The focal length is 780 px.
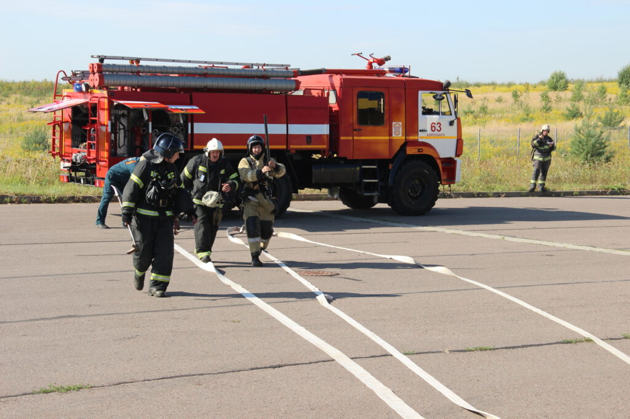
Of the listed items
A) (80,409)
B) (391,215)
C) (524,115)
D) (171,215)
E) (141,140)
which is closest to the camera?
(80,409)

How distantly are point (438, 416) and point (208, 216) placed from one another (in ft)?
18.5

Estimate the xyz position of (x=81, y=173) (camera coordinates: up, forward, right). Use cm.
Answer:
(74, 1611, -480)

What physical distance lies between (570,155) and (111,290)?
2437cm

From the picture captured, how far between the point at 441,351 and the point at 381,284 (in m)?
2.81

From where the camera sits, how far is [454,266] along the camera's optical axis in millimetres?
10227

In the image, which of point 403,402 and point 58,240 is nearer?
point 403,402

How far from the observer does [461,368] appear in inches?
225

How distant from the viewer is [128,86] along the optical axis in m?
14.0

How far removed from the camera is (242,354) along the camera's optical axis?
599cm

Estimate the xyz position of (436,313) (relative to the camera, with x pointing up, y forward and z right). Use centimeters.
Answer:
(-99, 750, 116)

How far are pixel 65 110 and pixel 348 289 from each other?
9.35 metres

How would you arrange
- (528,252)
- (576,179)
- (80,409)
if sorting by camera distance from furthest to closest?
(576,179)
(528,252)
(80,409)

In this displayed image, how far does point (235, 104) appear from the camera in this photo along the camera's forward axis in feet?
48.0

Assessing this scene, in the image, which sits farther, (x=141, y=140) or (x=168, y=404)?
(x=141, y=140)

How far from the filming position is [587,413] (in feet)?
15.8

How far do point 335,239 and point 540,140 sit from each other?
11146 millimetres

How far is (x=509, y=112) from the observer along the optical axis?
65.2m

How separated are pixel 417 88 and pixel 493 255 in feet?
20.1

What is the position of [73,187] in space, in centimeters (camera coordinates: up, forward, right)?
(53, 1891, -582)

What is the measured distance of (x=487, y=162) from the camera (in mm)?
27422

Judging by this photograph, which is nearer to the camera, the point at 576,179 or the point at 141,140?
the point at 141,140

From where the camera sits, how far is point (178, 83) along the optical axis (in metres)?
14.3
